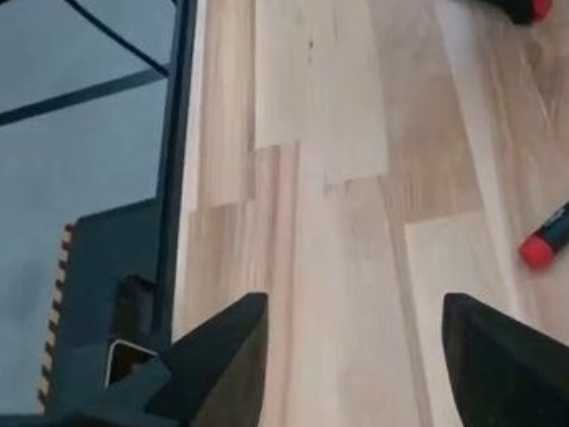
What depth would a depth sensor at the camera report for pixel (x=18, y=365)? It's about 1.49 m away.
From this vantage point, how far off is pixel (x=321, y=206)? The depth is 0.31 m.
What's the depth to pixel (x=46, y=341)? About 1.48 m.
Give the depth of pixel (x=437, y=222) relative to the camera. The camera is 0.28 m from pixel (x=437, y=222).
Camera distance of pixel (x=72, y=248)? It's about 1.58 m away.
